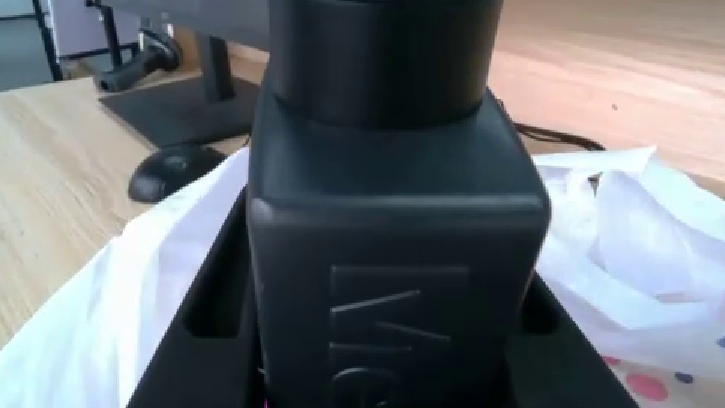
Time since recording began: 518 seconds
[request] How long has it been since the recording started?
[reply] It has been 518 seconds since the recording began.
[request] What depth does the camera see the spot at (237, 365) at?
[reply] Depth: 7.2cm.
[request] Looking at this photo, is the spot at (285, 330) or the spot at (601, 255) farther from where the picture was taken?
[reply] The spot at (601, 255), I'd say.
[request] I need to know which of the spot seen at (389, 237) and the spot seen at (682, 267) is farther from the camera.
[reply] The spot seen at (682, 267) lies farther out.
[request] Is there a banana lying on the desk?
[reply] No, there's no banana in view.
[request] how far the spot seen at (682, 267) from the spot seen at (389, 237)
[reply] approx 26.7cm
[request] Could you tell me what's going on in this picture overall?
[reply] A large black object with raised lettering fills the middle of the view, close to the camera. Crumpled white material lies around it on a light wooden desk, with a computer mouse and a monitor on a stand behind.
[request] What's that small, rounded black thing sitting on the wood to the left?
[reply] It looks like a computer mouse.
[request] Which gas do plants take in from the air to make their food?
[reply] Plants take in carbon dioxide for photosynthesis.
